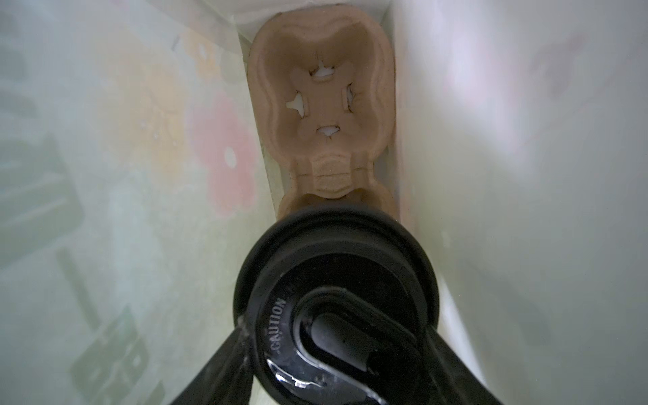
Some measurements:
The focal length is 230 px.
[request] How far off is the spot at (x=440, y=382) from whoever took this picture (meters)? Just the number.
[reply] 0.07
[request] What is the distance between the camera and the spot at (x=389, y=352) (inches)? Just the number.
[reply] 3
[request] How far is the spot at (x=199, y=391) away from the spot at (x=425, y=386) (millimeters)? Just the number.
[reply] 73
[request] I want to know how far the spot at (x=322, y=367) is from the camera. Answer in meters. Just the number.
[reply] 0.08
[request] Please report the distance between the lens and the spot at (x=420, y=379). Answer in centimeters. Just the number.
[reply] 8
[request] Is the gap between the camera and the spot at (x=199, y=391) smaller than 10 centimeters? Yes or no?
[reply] Yes
